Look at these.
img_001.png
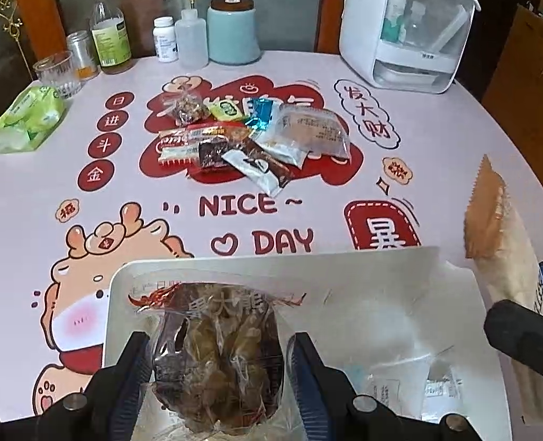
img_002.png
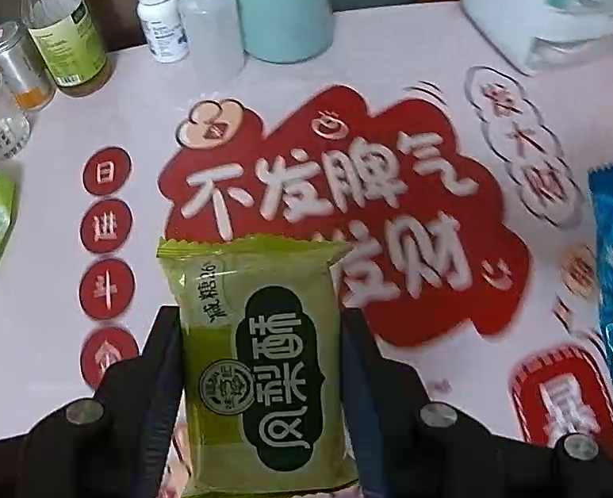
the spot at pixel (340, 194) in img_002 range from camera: 0.453 m
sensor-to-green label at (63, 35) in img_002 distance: 0.436 m
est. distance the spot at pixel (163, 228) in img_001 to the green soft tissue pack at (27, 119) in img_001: 0.353 m
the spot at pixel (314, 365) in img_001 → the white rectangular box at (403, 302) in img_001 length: 0.268 m
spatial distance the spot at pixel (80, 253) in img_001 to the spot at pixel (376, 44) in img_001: 0.595 m
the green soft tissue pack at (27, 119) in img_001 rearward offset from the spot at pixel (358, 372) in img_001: 0.201 m
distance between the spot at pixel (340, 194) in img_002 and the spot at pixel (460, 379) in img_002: 0.199 m
